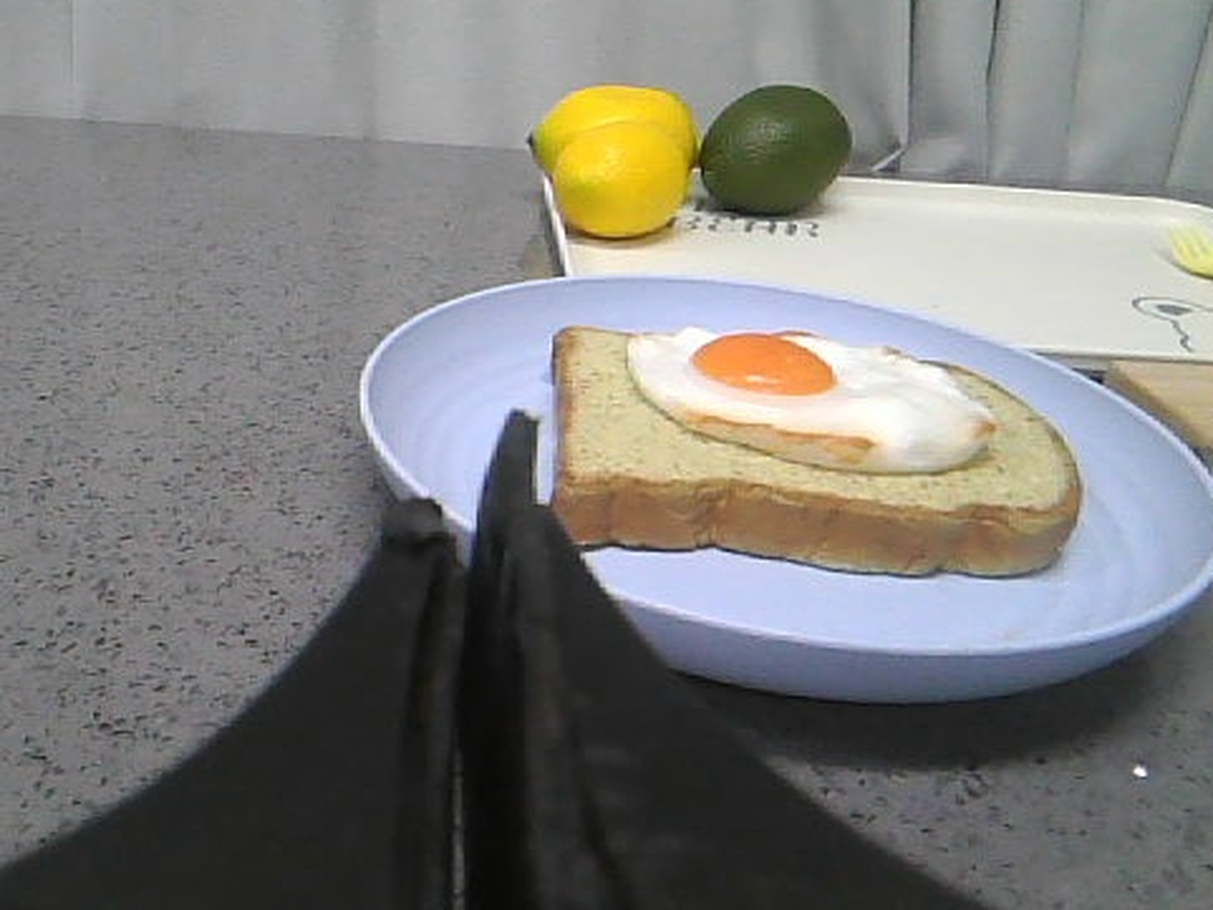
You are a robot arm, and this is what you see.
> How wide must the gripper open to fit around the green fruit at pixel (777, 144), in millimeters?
77 mm
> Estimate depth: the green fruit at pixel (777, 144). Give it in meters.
0.628 m
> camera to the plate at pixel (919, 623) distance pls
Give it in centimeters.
30.3 cm
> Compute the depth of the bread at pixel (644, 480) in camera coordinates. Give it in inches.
12.3 in
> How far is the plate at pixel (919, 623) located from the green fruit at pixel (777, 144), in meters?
0.365 m
